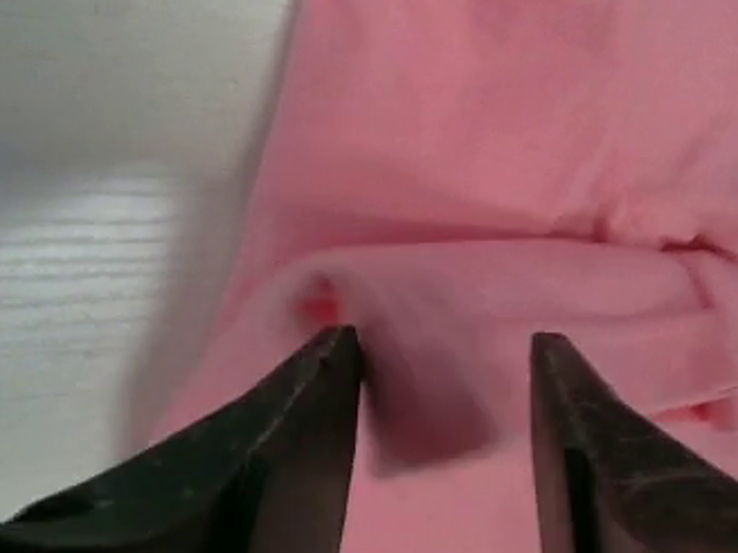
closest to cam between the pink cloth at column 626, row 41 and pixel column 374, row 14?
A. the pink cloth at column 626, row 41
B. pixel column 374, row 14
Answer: B
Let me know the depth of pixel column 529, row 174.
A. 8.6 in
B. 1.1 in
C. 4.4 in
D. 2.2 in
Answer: A
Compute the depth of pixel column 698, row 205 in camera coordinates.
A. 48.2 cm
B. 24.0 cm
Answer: B
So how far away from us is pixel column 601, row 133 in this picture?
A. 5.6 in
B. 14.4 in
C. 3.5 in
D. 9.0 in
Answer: D
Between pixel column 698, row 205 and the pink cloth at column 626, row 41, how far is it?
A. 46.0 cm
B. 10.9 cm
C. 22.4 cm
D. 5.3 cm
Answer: D
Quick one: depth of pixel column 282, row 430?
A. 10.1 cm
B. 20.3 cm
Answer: A
